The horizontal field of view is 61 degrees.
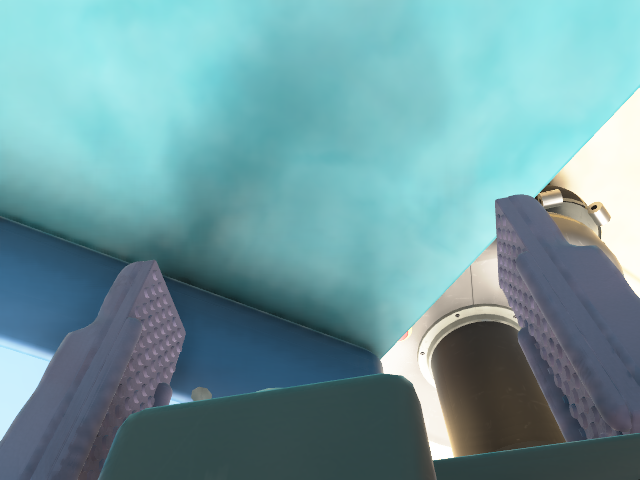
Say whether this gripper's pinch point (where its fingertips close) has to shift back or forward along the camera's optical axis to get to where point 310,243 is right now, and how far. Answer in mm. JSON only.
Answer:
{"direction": "forward", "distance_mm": 41}

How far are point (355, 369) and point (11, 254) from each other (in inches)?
4.92

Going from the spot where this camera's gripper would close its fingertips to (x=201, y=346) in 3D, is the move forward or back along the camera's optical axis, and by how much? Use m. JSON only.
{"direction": "forward", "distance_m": 0.023}

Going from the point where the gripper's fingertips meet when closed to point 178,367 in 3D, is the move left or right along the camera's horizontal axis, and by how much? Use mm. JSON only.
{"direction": "left", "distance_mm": 46}

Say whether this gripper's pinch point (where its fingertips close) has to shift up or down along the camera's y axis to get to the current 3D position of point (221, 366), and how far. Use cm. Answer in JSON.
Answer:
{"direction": "down", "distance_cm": 3.2}

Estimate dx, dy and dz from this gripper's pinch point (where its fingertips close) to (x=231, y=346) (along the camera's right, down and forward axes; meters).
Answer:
(-0.033, 0.028, 0.029)

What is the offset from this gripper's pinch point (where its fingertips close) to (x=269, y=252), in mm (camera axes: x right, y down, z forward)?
(-21, -4, 43)

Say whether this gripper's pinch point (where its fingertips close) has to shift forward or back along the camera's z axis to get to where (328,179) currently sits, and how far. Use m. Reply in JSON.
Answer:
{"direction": "forward", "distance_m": 0.029}

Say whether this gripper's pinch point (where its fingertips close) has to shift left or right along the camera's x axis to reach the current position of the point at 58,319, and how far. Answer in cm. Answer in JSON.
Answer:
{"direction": "left", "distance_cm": 8.1}

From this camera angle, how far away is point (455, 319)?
865 millimetres

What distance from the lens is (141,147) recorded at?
18.1cm

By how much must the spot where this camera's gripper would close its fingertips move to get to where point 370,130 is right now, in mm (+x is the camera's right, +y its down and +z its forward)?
(14, -44, 20)

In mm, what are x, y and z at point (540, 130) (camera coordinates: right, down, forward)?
(72, -36, 178)

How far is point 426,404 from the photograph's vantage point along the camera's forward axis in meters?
0.969

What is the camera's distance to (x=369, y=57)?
0.166 m

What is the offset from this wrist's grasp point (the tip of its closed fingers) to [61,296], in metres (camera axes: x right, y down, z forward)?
(-0.084, 0.009, 0.014)

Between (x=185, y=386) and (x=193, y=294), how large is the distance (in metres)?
0.044

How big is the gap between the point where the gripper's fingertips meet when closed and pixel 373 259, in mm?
48

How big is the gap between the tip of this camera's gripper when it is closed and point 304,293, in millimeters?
54

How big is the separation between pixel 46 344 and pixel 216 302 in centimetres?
6.2
